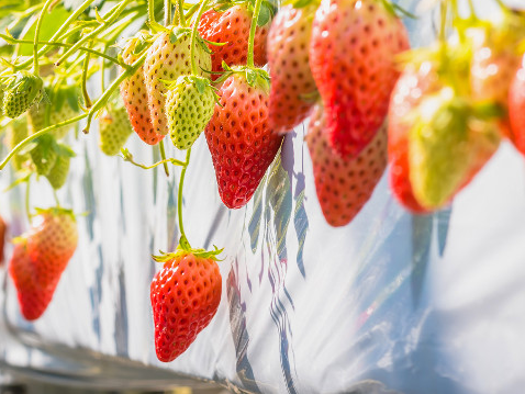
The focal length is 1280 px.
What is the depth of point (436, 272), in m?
0.387
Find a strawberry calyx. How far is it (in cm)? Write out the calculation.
Location: (188, 250)
Edge pixels: (152, 255), (223, 250)
Size in the image = √((223 − 152)² + (255 − 250)²) = 71 px
Actual size ≈ 2.9 cm
Distance = focal length × actual size ÷ size in the image = 1280 × 2.9 ÷ 71 = 52.3 cm
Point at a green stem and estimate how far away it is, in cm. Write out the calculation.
Location: (180, 195)
Edge pixels: (179, 240), (189, 148)
Size in the image = √((189 − 179)² + (240 − 148)²) = 93 px
Actual size ≈ 3.6 cm
Distance = focal length × actual size ÷ size in the image = 1280 × 3.6 ÷ 93 = 49.5 cm
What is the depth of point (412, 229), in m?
0.398
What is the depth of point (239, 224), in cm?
50.7
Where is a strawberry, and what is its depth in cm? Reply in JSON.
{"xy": [354, 65], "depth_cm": 36.2}
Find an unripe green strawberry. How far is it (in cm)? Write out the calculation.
Location: (447, 147)
Edge pixels: (428, 207), (461, 98)
Size in the image = √((461 − 428)² + (207 − 98)²) = 114 px
Actual size ≈ 2.8 cm
Distance = focal length × actual size ÷ size in the image = 1280 × 2.8 ÷ 114 = 31.4 cm
